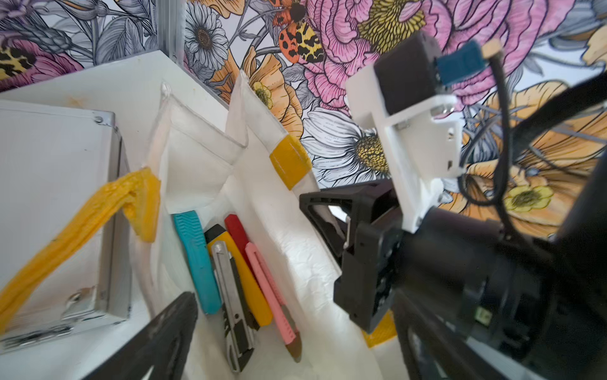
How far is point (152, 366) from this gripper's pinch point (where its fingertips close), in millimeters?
54

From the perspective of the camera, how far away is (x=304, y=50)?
408 mm

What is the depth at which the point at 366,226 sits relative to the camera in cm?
11.2

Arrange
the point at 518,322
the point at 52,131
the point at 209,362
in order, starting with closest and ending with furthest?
the point at 518,322 < the point at 52,131 < the point at 209,362

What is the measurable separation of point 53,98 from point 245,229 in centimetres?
36.3

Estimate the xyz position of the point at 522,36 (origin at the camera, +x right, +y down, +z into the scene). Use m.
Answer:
(0.299, -0.182, 0.282)

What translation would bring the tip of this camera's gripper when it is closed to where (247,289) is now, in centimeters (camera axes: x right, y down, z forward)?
(-7.2, 9.1, 20.9)

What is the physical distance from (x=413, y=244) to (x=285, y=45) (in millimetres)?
420

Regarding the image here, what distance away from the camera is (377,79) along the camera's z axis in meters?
0.119

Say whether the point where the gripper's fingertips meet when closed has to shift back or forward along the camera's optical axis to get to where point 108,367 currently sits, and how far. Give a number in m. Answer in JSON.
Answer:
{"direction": "back", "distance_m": 0.037}

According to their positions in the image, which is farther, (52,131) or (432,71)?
(52,131)

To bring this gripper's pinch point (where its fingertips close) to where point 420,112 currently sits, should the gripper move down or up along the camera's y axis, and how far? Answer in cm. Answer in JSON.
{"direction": "up", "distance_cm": 8.5}

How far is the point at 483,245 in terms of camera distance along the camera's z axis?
10.6cm

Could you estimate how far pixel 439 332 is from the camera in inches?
2.73

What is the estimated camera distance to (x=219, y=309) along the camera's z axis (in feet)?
0.957

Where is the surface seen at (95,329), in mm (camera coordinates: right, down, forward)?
(-226, 154, 239)

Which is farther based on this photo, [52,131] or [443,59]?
[52,131]

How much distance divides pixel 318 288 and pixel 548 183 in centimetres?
45.4

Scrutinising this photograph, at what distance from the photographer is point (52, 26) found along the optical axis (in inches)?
12.92

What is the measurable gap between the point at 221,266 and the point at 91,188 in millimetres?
184

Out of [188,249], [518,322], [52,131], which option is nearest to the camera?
[518,322]

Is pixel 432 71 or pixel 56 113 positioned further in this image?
pixel 56 113

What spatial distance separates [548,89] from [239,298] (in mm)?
512

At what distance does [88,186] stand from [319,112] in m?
0.399

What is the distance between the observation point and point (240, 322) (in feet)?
0.924

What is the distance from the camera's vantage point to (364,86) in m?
0.124

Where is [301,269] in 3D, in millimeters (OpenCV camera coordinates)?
(4, 83, 221)
